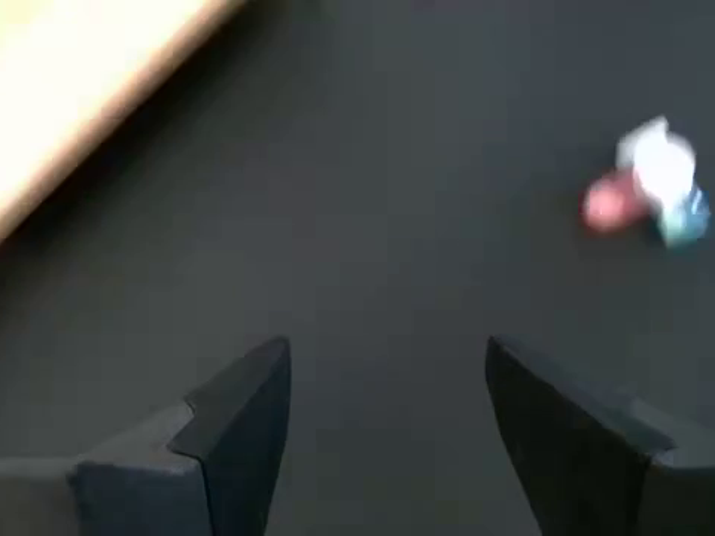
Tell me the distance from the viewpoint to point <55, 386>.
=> Roughly 10.0 in.
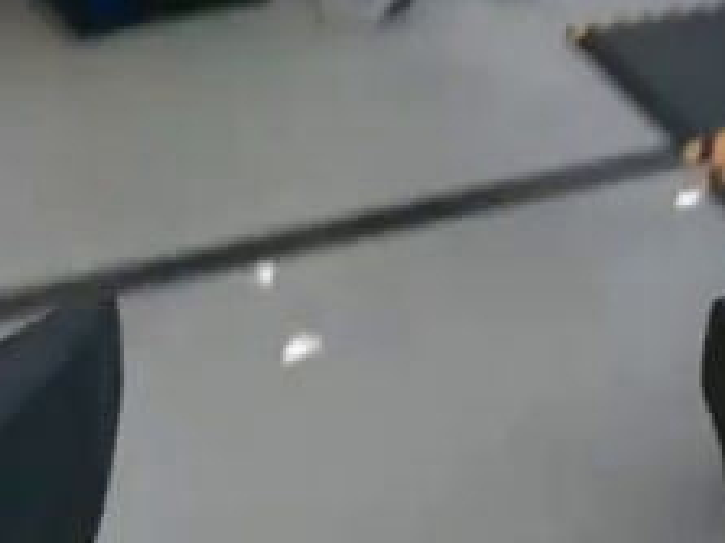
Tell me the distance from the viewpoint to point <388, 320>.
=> Roughly 61.6 in.
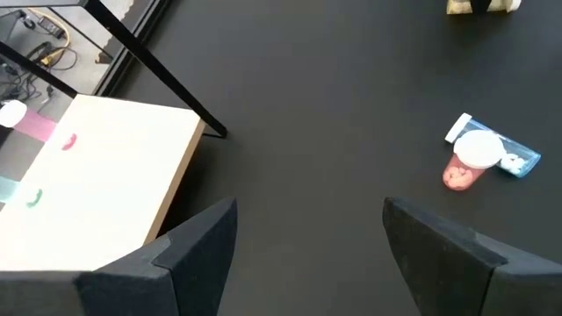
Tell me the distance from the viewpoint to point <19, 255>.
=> Roughly 10.7 in.
